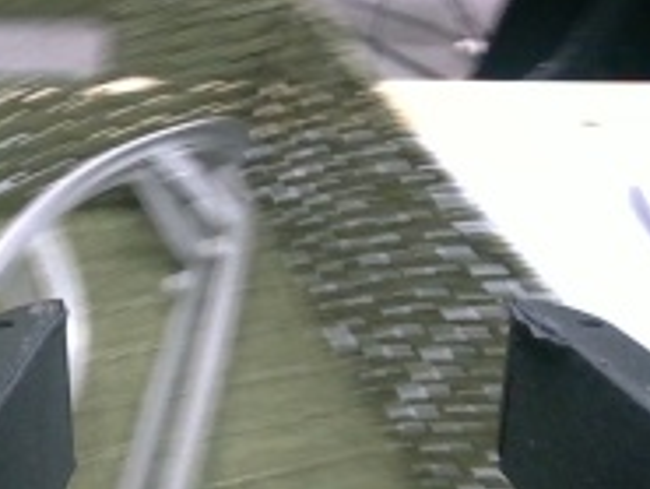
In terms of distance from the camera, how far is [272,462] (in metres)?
0.303

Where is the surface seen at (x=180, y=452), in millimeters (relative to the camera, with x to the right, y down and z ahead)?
(-57, 82, 293)

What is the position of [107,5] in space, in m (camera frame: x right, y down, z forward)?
(-0.096, -0.105, 0.332)

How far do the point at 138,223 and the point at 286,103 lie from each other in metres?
0.095

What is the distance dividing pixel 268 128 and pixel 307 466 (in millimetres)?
175

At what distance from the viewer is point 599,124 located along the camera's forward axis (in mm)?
671

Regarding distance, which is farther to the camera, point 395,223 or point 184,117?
point 184,117

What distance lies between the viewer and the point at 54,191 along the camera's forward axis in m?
0.286

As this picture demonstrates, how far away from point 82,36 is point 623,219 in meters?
0.374

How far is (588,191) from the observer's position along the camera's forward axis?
555 mm

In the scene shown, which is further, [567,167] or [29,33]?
[567,167]

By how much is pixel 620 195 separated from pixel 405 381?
315 millimetres

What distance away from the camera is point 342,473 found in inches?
12.16

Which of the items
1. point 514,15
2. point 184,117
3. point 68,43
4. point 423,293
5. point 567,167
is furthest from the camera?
point 514,15

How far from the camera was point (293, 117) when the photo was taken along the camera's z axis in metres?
0.375

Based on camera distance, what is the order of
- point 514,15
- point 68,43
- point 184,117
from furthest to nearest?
point 514,15, point 184,117, point 68,43

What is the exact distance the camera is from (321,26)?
352 millimetres

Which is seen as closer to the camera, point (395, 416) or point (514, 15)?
point (395, 416)

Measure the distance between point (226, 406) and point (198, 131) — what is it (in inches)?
5.53

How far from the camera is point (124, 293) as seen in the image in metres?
0.346

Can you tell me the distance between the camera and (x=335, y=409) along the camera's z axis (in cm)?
33.3

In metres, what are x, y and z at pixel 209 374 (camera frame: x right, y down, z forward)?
(-0.051, 0.056, 0.323)

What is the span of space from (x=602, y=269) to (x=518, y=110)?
0.676 ft
